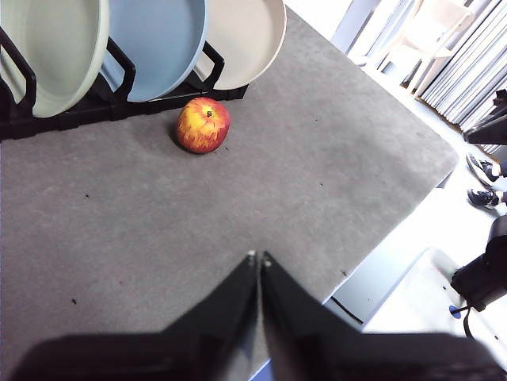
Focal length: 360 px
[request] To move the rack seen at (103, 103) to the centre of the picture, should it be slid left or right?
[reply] Right.
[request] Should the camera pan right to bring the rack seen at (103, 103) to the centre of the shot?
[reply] No.
